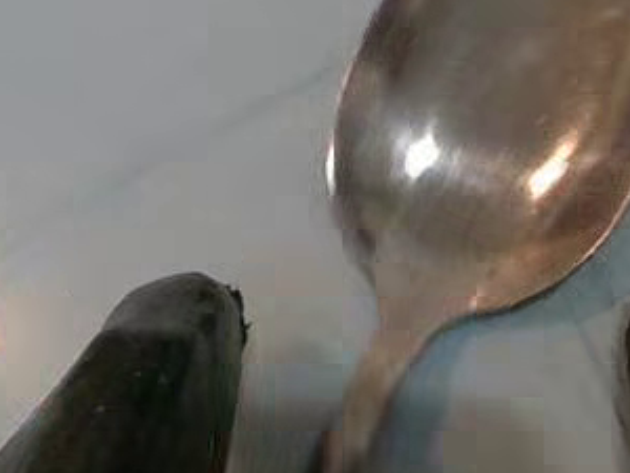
depth reading for point (337, 87) (cm): 12.4
depth reading for point (72, 471) (cm): 6.4
depth reading for the spoon located at (509, 51) (cm): 10.8
